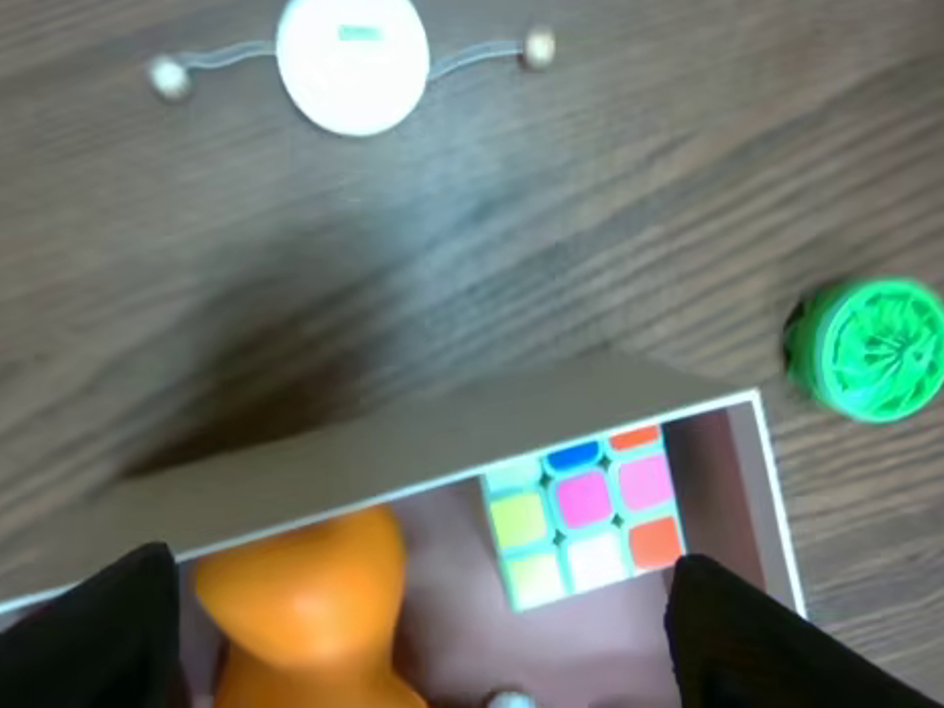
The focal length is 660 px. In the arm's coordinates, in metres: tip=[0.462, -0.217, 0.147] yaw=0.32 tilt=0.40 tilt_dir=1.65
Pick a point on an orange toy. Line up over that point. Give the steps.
Orange toy: pixel (300, 593)
Where the gripper would land: (392, 443)
Error right in the picture ≈ -0.025 m
Error up in the picture ≈ -0.043 m
Picture right, in the arm's axes = (cos(yaw), sin(yaw)) = (cos(0.32), sin(0.32)) = (0.949, 0.315)
Picture up, in the arm's axes = (-sin(yaw), cos(yaw)) = (-0.315, 0.949)
Move = error right × picture right + error up × picture up = -0.025 × (0.949, 0.315) + (-0.043) × (-0.315, 0.949) = (-0.010, -0.049) m
New position = tip + move = (0.462, -0.217) + (-0.010, -0.049) = (0.452, -0.266) m
Length of the move = √((-0.010)² + (-0.049)²) = 0.050 m
Lined up to begin with (within 0.02 m)? 0.050 ≥ 0.02, so no
